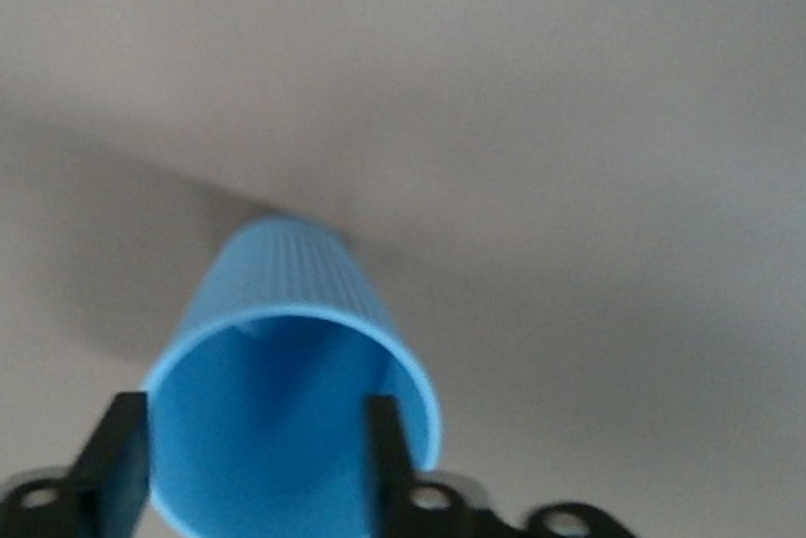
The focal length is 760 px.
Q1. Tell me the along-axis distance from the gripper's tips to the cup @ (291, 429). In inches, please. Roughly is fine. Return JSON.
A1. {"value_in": 3}

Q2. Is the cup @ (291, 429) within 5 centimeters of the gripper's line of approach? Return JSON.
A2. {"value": true}

